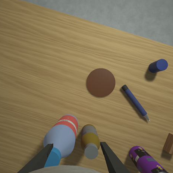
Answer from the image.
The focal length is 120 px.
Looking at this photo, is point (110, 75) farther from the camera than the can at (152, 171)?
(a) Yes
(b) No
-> (a) Yes
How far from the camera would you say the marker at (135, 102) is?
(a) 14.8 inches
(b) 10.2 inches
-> (a) 14.8 inches
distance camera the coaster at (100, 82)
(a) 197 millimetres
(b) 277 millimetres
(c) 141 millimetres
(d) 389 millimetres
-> (d) 389 millimetres
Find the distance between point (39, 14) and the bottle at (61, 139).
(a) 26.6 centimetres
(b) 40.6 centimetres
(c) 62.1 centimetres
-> (b) 40.6 centimetres
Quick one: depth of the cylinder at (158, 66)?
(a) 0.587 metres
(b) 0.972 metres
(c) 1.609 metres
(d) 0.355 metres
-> (d) 0.355 metres
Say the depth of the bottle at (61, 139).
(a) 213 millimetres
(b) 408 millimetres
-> (a) 213 millimetres
